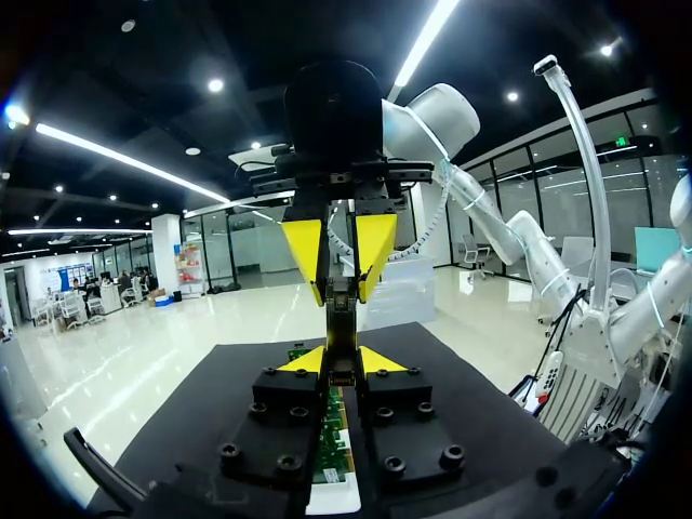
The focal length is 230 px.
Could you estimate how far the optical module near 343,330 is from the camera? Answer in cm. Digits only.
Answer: 10.1
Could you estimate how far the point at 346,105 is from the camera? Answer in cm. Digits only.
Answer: 13.2
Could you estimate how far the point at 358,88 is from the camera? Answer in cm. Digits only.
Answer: 12.1
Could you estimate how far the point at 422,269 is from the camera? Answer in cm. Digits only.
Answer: 244.7
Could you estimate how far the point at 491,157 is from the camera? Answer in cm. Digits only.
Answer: 356.4
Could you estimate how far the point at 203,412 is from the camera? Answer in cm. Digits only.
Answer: 31.3
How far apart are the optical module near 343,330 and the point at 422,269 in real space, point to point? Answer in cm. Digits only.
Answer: 248.8
